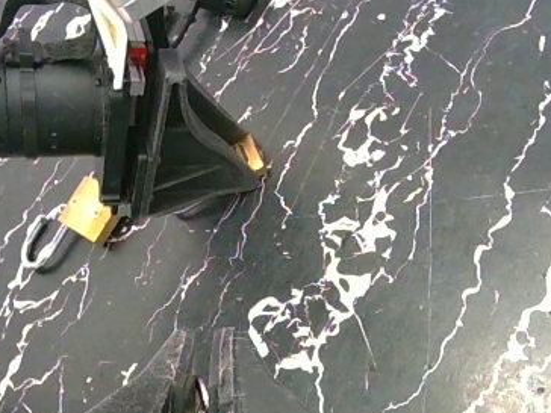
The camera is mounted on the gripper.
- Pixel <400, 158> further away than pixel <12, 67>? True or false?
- true
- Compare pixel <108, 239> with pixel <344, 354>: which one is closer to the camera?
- pixel <344, 354>
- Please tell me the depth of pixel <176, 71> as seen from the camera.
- about 0.277 m
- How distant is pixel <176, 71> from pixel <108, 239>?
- about 0.179 m
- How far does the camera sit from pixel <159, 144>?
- about 0.301 m
